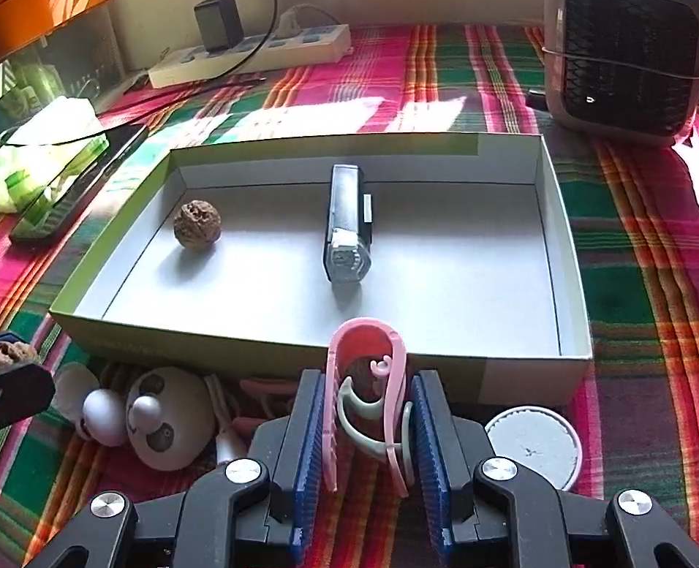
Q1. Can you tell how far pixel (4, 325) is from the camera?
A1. Roughly 24.8 centimeters from the viewpoint.

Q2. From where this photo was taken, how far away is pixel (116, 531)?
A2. 6.1 centimeters or so.

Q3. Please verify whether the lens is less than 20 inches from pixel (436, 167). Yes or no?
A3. Yes.

